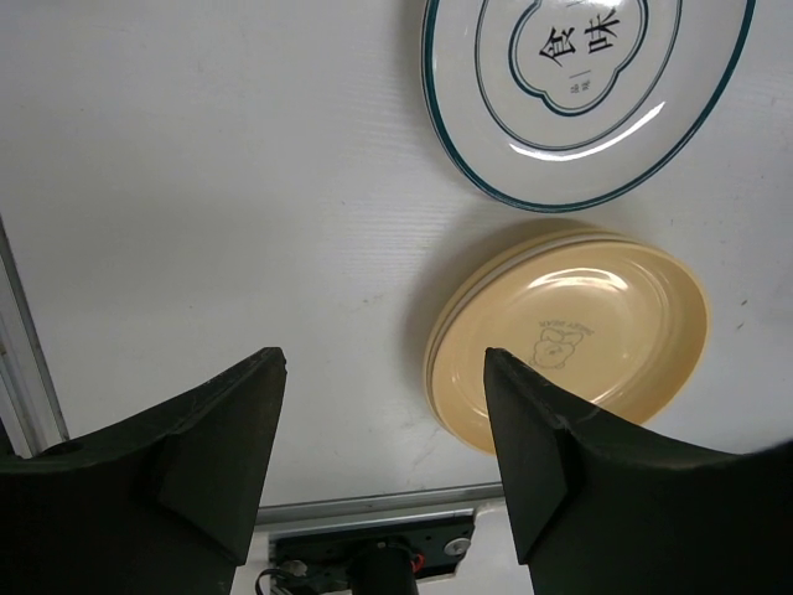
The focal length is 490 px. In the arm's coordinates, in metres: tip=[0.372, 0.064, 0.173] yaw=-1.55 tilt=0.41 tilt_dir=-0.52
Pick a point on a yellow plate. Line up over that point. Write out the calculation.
Yellow plate: pixel (607, 315)
Going straight down, the gripper lands at: (331, 199)
Error right in the image ≈ 0.198 m
Error up in the image ≈ -0.104 m
Image right, in the arm's axes = (cos(yaw), sin(yaw)) = (cos(-1.55), sin(-1.55)) = (0.021, -1.000)
Image up, in the arm's axes = (-sin(yaw), cos(yaw)) = (1.000, 0.021)
Move = error right × image right + error up × image up = 0.198 × (0.021, -1.000) + (-0.104) × (1.000, 0.021) = (-0.100, -0.200) m
Goal = tip + move = (0.372, 0.064) + (-0.100, -0.200) = (0.272, -0.136) m
Length of the move = √((-0.100)² + (-0.200)²) = 0.224 m
Lined up before the move (within 0.02 m)? 0.224 ≥ 0.02, so no
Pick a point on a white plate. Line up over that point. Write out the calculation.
White plate: pixel (563, 99)
Going straight down, the gripper lands at: (331, 199)
Error right in the image ≈ 0.134 m
Error up in the image ≈ 0.050 m
Image right, in the arm's axes = (cos(yaw), sin(yaw)) = (cos(-1.55), sin(-1.55)) = (0.021, -1.000)
Image up, in the arm's axes = (-sin(yaw), cos(yaw)) = (1.000, 0.021)
Move = error right × image right + error up × image up = 0.134 × (0.021, -1.000) + 0.050 × (1.000, 0.021) = (0.053, -0.133) m
Goal = tip + move = (0.372, 0.064) + (0.053, -0.133) = (0.425, -0.069) m
Length of the move = √(0.053² + (-0.133)²) = 0.143 m
Lined up before the move (within 0.02 m)? 0.143 ≥ 0.02, so no
